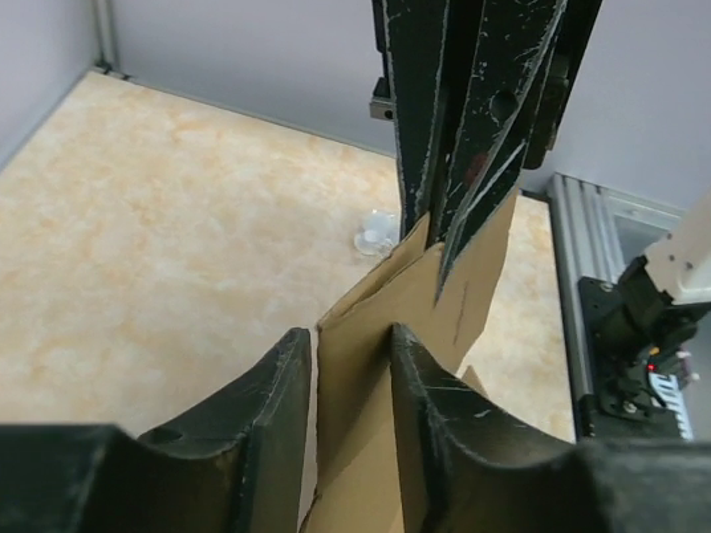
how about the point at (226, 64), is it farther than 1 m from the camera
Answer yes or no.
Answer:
No.
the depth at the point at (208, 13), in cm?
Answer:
71.2 cm.
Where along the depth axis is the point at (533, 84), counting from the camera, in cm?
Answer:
16.9 cm.
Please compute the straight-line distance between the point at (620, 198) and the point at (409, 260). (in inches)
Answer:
31.5 in.
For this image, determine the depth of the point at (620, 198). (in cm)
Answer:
84.3 cm.
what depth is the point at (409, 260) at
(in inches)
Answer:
6.5 in.
